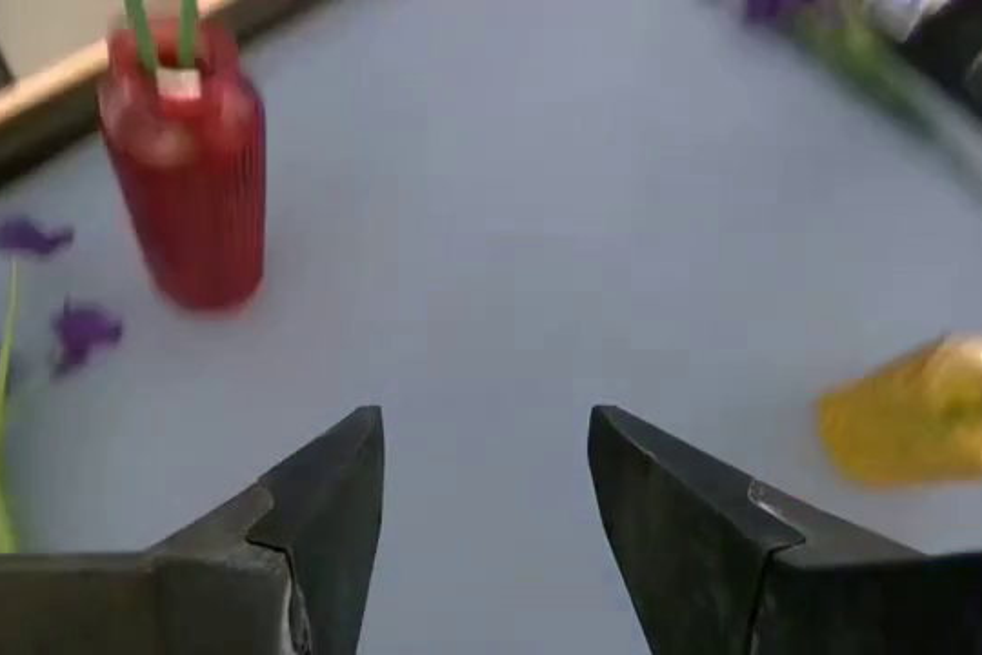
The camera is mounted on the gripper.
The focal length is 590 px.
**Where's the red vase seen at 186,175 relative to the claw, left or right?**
Left!

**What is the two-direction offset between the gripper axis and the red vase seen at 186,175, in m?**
0.088 m to the left, 0.039 m up.

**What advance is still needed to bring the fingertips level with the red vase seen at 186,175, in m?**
About 0.092 m.

